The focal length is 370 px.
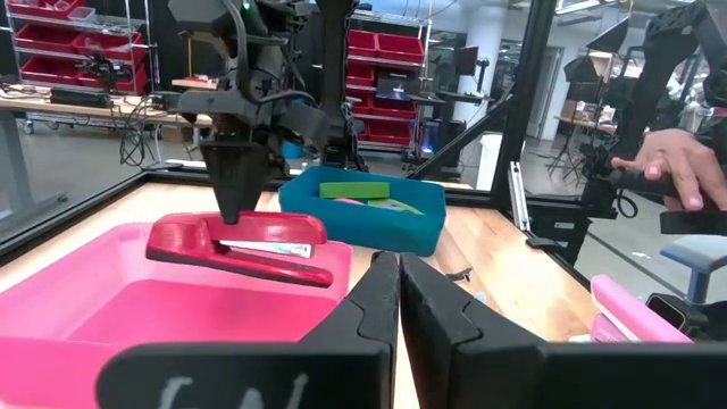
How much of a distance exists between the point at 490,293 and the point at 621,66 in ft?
14.75

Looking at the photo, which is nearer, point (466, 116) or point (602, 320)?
point (602, 320)

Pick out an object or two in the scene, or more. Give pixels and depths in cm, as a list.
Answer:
- stapler (245,245): 31.3 cm
- pink tray (78,301): 33.4 cm

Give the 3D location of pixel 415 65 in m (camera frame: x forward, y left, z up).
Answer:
(3.881, -0.515, 1.507)

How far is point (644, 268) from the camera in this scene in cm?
255.3

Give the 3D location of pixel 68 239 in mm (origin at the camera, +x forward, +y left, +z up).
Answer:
(477, 391, -41)

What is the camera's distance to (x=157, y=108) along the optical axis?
6.435ft

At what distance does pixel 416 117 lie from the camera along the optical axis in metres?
3.89

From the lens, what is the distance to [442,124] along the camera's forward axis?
3.59m

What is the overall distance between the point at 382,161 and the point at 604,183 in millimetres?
2893

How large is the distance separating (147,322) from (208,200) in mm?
349

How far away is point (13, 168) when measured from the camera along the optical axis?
7.504 feet

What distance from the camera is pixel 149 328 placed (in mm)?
339

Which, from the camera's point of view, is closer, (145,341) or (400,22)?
(145,341)

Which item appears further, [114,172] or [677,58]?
[114,172]

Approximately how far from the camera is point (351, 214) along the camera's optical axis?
0.53m

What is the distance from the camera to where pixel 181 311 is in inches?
14.40

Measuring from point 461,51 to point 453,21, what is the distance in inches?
17.84
